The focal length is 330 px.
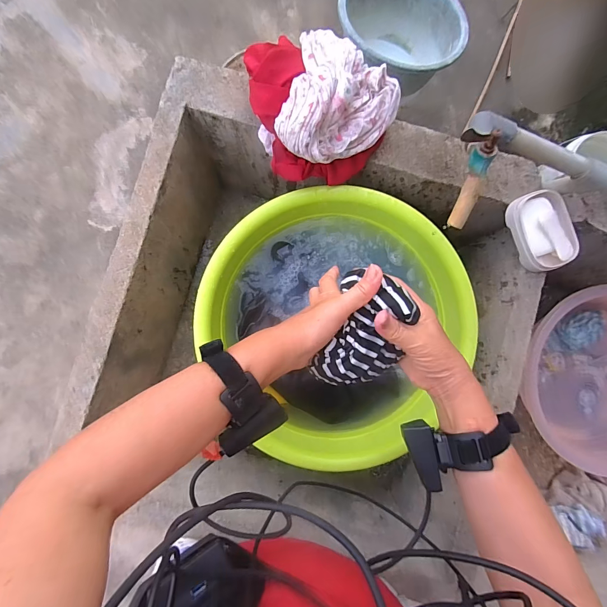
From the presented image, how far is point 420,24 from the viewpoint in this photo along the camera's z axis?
1158 millimetres

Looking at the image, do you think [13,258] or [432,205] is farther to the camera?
[13,258]

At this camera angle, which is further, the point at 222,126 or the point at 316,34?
the point at 222,126

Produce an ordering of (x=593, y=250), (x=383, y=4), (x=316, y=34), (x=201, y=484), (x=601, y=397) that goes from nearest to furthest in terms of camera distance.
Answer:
(x=316, y=34) < (x=201, y=484) < (x=593, y=250) < (x=601, y=397) < (x=383, y=4)

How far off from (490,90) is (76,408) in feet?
7.157

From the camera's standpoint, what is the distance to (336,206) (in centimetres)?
56.5

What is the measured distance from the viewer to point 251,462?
2.193ft

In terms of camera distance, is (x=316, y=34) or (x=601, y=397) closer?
(x=316, y=34)

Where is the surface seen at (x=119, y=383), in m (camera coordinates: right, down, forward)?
(-0.314, 0.137, 0.571)

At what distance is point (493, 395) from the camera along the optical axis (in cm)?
54.5

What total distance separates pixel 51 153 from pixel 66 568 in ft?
5.849

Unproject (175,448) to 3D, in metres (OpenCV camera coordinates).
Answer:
(-0.106, 0.121, 0.277)

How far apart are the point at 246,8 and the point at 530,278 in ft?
6.104

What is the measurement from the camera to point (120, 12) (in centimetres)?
154.9

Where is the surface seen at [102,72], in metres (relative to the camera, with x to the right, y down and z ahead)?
(-0.907, -1.044, 1.511)

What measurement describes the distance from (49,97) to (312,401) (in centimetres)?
184.3

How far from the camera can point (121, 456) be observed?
25.3cm

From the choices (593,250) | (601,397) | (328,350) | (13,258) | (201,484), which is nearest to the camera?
(328,350)

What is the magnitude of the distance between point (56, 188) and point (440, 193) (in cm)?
157.0

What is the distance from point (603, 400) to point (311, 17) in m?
1.914

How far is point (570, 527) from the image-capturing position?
0.680 metres

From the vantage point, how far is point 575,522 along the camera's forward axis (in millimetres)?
685

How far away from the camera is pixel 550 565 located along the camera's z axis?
0.971ft
